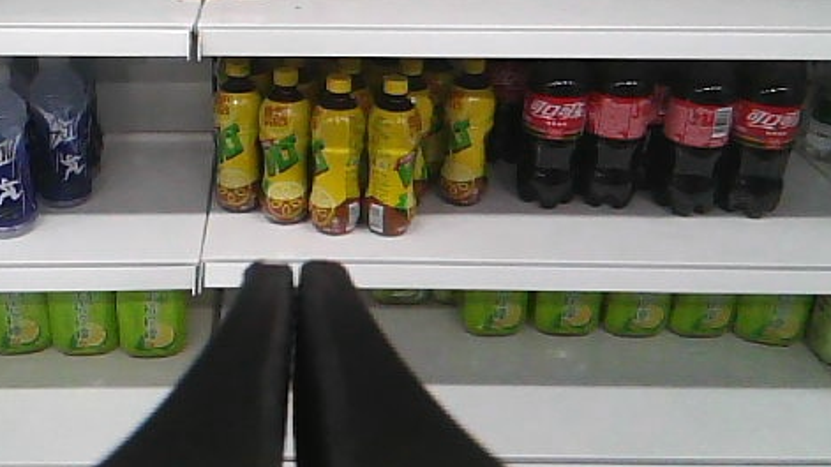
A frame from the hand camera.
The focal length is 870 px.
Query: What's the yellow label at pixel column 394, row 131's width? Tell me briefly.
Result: Maybe 5.6 cm.
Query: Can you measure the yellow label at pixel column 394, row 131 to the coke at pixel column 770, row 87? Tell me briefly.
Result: Just about 47.8 cm.
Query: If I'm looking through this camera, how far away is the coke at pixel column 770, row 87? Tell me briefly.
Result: Roughly 109.7 cm.
